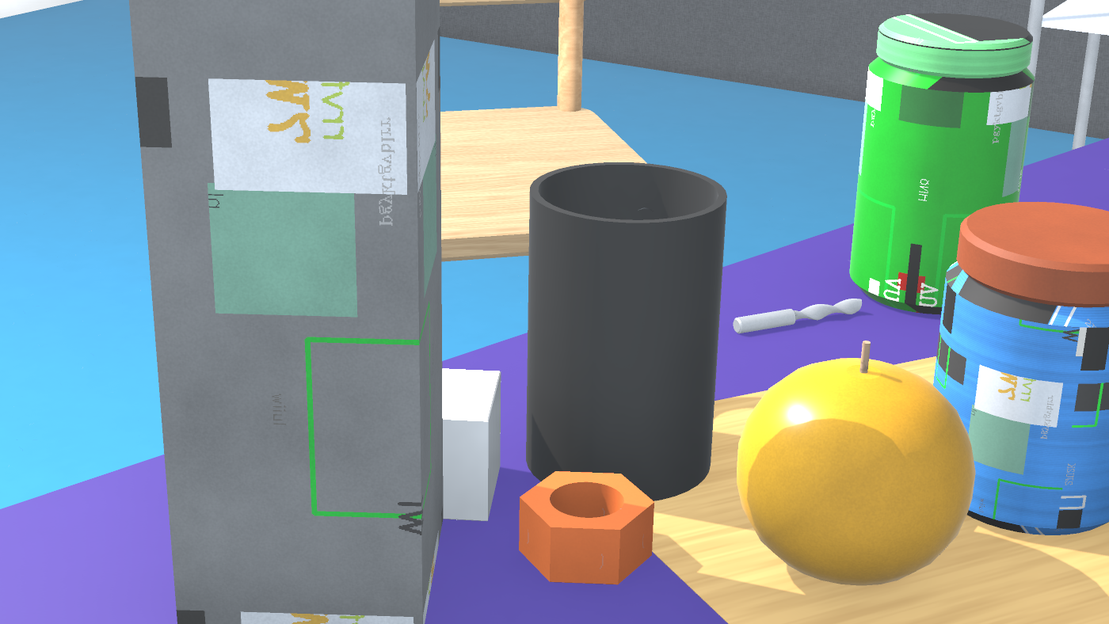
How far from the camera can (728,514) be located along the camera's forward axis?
578 millimetres

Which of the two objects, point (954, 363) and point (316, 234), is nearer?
point (316, 234)

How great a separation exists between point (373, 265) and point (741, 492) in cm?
15.0

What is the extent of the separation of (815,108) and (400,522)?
3335 millimetres

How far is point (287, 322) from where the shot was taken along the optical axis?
1.528 feet

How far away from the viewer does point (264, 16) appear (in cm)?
43.3

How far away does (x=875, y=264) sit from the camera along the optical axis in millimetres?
757

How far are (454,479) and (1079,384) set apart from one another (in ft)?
0.689

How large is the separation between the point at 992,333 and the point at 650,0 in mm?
3520

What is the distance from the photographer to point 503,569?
1.774 feet

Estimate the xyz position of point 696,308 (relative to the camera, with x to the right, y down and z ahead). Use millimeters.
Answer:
(49, -1, 566)

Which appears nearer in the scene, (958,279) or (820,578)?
(820,578)

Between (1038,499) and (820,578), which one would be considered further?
(1038,499)

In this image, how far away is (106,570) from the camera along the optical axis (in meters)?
0.535

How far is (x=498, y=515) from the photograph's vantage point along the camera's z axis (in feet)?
1.883

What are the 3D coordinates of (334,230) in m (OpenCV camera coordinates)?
(-0.061, -0.022, 0.455)

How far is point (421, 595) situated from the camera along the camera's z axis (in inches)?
19.62
